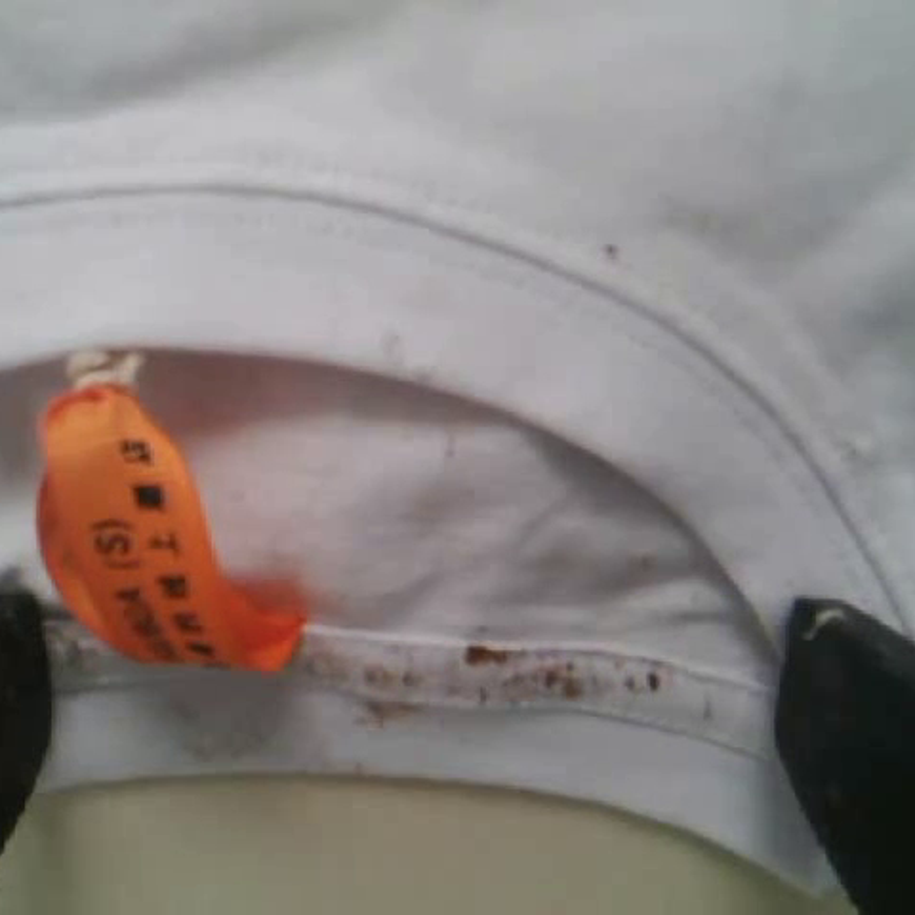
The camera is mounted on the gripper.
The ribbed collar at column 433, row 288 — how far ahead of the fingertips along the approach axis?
0.5 cm.
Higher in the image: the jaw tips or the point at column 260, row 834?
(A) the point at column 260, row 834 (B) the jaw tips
B
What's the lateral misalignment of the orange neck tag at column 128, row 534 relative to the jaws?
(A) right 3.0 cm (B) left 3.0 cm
B
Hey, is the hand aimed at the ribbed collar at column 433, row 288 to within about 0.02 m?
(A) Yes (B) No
B
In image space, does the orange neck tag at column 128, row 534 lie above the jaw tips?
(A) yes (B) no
A
